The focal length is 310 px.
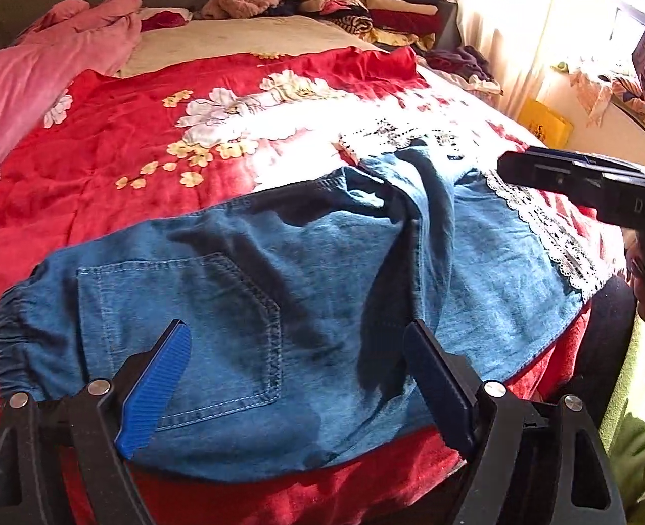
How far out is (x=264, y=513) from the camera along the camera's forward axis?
5.70 inches

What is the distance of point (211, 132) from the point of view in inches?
12.69

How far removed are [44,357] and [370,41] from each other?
1.91 metres

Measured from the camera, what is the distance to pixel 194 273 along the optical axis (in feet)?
0.61

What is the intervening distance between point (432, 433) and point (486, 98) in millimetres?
1768

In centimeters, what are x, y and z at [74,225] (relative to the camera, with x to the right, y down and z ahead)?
(-22.7, -3.2, 21.8)

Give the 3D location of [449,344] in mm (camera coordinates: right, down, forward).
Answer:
(90, 57, 201)

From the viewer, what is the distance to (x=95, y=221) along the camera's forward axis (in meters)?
0.22

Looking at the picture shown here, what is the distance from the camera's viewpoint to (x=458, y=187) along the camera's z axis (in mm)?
316

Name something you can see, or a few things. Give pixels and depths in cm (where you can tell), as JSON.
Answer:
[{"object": "curtained window", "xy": [574, 24]}, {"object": "red flowered blanket", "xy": [119, 150], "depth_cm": 28.8}]

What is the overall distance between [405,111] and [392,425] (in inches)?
18.37

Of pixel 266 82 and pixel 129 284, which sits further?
pixel 266 82

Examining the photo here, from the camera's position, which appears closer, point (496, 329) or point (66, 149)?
point (496, 329)

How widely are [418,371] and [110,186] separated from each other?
12.27 inches

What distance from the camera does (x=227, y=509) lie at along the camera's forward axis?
137 millimetres

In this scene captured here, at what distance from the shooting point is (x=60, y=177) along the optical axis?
0.830 feet

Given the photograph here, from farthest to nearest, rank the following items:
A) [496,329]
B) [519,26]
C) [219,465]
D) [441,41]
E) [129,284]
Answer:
1. [441,41]
2. [519,26]
3. [496,329]
4. [129,284]
5. [219,465]

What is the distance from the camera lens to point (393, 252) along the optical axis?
0.21 metres
